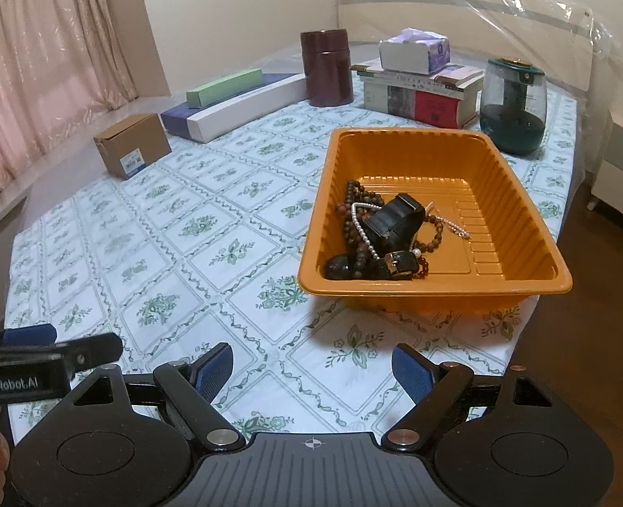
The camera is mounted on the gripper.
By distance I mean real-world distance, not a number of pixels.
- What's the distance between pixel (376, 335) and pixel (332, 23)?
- 2113 mm or so.
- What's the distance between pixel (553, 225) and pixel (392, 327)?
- 248 mm or so.
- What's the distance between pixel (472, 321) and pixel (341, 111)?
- 517 mm or so.
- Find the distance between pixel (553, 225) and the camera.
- Estimated at 284 mm.
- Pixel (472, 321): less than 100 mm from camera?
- No
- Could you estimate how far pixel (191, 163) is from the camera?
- Close to 531 mm.
